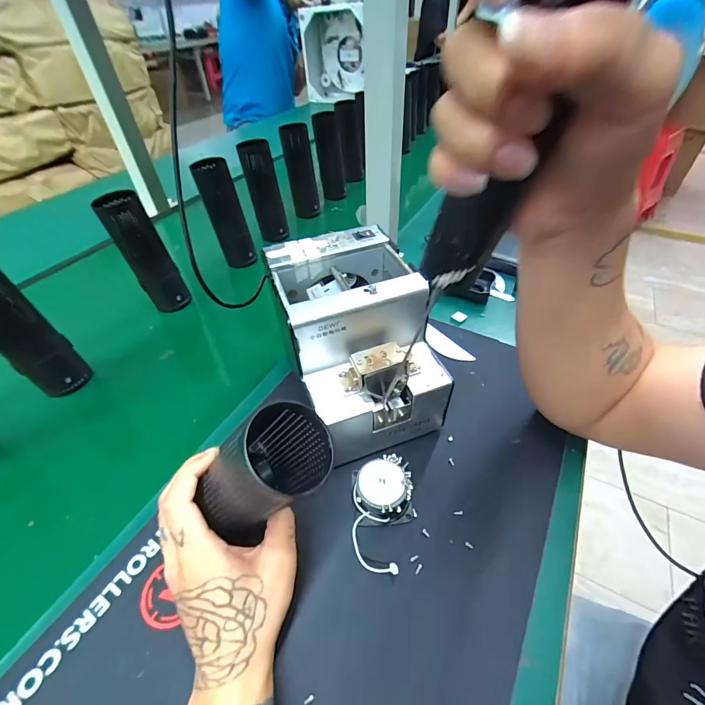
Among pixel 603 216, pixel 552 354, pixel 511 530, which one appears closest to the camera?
pixel 603 216

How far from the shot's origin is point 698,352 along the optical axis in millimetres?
266

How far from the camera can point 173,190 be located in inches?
49.45

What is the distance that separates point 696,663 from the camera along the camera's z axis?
197 millimetres

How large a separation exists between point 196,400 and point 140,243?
10.27 inches

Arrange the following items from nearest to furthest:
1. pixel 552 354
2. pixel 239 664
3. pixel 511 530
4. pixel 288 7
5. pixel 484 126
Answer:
pixel 484 126 < pixel 239 664 < pixel 552 354 < pixel 511 530 < pixel 288 7

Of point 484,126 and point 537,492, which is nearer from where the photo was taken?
point 484,126

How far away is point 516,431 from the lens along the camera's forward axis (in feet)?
1.215

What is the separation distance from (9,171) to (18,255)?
1.077 meters

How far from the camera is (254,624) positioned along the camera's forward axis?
217mm

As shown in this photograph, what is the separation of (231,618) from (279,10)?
223.8 centimetres

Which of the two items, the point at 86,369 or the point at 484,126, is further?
the point at 86,369

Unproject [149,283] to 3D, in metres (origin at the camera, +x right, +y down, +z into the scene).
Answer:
(-0.298, -0.102, 0.526)

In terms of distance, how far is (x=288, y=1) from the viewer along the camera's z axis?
5.075ft

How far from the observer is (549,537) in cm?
30.2

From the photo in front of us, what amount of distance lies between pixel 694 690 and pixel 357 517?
21.7 cm

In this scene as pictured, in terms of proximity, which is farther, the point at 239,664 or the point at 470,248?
the point at 239,664

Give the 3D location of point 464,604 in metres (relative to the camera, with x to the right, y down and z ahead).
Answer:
(0.085, 0.190, 0.270)

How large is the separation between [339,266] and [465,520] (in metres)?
0.262

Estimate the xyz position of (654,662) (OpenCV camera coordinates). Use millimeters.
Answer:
(178, 184, 212)

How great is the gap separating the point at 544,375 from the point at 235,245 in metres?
0.521

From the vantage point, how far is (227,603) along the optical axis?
214 mm

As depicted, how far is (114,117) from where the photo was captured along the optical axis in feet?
2.256
